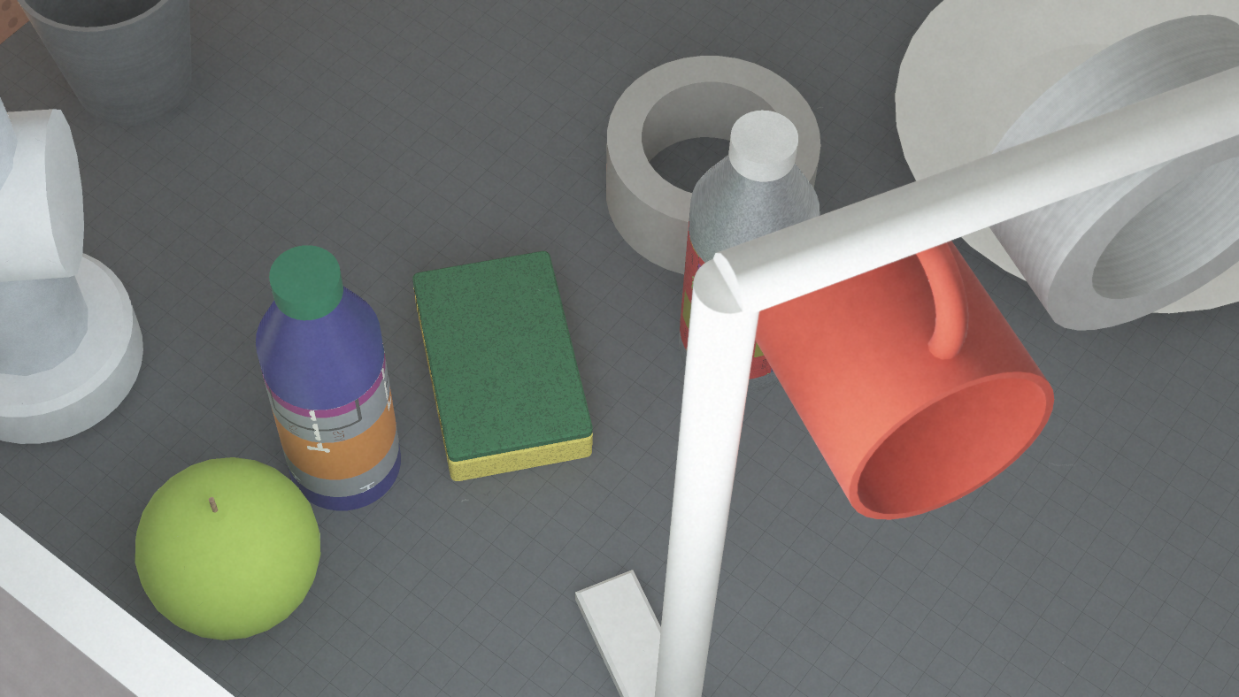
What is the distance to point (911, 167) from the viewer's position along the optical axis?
1.03 metres

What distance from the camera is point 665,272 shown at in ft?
3.35

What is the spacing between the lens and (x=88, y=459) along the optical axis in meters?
0.96

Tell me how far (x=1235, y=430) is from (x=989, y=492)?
0.439ft

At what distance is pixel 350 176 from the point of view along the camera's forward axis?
41.36 inches

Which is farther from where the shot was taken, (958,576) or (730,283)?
(958,576)

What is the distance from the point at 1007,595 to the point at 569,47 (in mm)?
403

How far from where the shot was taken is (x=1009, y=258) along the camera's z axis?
1004 mm

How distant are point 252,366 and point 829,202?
12.66 inches

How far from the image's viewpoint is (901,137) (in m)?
1.04

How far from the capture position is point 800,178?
0.88m

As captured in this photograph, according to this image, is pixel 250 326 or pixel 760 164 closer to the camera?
pixel 760 164

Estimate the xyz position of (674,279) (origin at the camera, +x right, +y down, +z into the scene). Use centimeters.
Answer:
(2.9, -3.7, 101.9)

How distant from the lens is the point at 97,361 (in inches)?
37.21

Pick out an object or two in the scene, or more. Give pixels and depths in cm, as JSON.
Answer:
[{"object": "bottle", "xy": [327, 383], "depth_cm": 84.3}, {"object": "mug", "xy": [900, 367], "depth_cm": 61.2}]

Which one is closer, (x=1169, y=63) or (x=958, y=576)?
(x=1169, y=63)

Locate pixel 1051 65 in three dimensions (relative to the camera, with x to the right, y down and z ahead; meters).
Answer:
(0.247, -0.162, 1.096)

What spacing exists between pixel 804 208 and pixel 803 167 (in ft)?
0.41
